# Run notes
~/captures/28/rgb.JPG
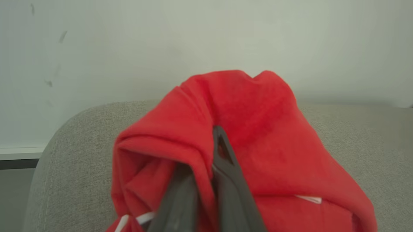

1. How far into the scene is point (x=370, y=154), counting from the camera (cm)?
Approximately 26.6cm.
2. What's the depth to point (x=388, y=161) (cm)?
Approximately 26.4cm.
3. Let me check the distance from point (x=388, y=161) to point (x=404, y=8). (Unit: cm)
Approximately 29.9cm.
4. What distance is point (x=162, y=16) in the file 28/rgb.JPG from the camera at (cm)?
Approximately 31.1cm.
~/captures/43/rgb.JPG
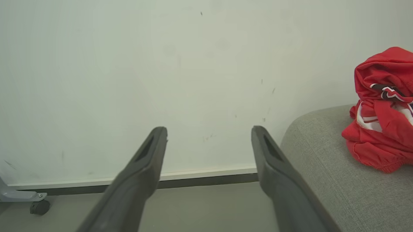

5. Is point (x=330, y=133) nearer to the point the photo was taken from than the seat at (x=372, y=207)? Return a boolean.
False
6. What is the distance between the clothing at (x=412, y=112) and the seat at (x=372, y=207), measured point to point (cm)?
Approximately 13.8cm.
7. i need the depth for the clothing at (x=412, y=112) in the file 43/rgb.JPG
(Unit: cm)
Approximately 25.9cm.
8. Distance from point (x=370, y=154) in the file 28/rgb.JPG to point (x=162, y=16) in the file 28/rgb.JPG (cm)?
Approximately 34.7cm.
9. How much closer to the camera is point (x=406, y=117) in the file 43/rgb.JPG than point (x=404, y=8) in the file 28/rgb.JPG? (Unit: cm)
10.8cm.
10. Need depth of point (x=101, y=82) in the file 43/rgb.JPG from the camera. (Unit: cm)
Approximately 66.2cm.
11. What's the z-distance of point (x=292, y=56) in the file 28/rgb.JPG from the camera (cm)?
Approximately 40.5cm.
